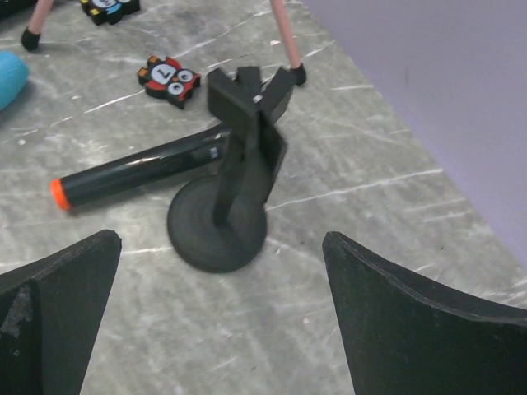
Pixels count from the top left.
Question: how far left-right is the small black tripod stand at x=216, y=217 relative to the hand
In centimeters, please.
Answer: From here, 1.0 cm to the left.

